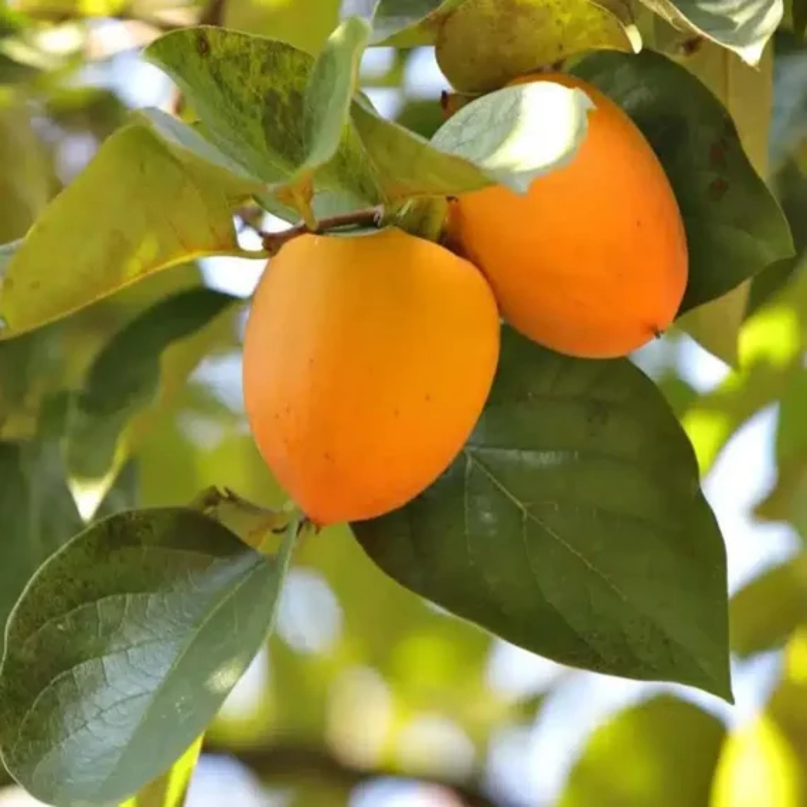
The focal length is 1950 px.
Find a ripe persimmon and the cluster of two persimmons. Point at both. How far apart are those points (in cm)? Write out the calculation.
Ripe persimmon: pixel (365, 367), depth ~ 46.9 cm
Cluster of two persimmons: pixel (439, 316), depth ~ 47.2 cm
Offset in the image plane ~ 2.2 cm
Depth offset = 47.2 - 46.9 = 0.3 cm
Total distance = sqrt(offset in the image plane**2 + depth offset**2) = sqrt(2.2**2 + 0.3**2) = 2.2 cm
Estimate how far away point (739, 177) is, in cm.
57.5
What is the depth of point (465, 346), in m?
0.48
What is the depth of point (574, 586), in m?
0.61
